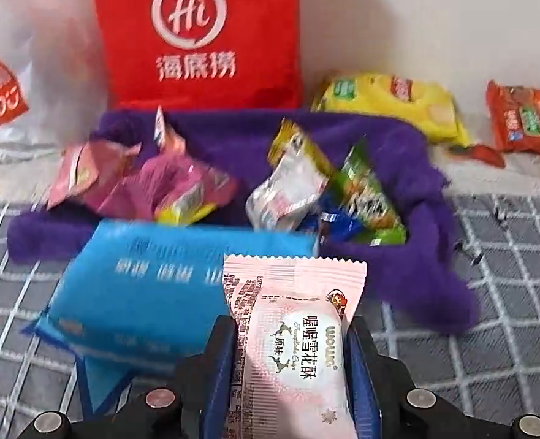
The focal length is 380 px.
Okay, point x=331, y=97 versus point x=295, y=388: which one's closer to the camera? point x=295, y=388
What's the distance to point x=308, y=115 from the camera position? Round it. approx. 0.40 metres
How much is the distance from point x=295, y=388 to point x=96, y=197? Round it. approx. 0.23 metres
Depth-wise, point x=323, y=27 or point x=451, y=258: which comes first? point x=451, y=258
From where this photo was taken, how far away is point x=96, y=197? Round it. approx. 0.27 metres
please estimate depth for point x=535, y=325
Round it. approx. 0.22 metres
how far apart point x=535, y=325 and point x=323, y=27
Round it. approx. 0.42 metres
